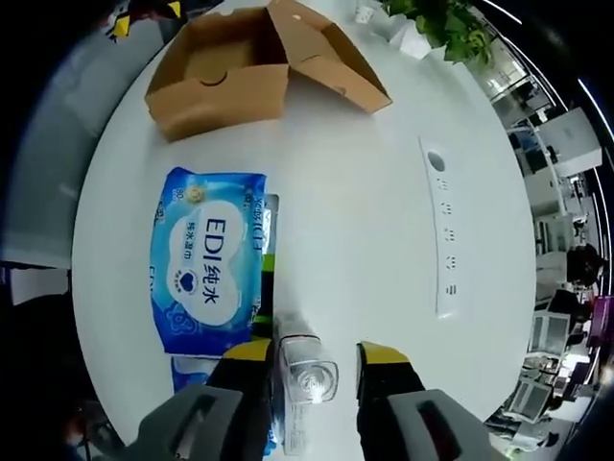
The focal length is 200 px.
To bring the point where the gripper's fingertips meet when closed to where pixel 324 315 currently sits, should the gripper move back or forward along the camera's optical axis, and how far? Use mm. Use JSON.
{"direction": "forward", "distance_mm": 84}

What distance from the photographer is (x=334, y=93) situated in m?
0.25

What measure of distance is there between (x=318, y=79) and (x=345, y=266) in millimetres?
213

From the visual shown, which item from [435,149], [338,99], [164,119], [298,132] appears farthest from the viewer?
[435,149]

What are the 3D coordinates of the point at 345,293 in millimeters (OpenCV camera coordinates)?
(34, 50, 220)

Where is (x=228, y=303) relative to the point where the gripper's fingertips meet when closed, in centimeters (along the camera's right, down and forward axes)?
(-8.6, -0.8, 3.2)

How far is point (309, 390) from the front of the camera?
91 mm

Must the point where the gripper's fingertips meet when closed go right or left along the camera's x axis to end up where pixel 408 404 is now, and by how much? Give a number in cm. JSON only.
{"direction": "right", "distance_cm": 2.1}

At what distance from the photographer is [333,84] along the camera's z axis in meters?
0.18

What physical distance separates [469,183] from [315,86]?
0.33 metres

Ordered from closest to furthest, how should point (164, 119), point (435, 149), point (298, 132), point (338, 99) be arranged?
point (164, 119), point (298, 132), point (338, 99), point (435, 149)

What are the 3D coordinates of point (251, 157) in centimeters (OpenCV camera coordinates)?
(-7.4, -10.5, 21.2)

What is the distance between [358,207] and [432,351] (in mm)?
240

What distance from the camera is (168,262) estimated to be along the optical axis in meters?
0.15

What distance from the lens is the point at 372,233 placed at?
235 mm

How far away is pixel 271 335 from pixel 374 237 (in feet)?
0.53

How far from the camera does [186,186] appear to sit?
0.15 metres

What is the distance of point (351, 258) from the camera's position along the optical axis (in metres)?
0.23

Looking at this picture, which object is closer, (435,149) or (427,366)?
(427,366)

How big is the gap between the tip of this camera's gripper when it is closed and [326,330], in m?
0.09

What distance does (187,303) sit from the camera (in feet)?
0.49

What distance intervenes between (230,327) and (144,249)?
140mm

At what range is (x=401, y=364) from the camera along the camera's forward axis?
0.08m

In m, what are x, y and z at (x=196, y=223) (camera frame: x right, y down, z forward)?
(-0.106, -0.022, 0.158)

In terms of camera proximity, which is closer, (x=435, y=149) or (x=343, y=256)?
(x=343, y=256)

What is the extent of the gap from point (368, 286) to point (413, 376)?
0.16m

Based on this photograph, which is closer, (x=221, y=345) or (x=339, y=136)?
(x=221, y=345)
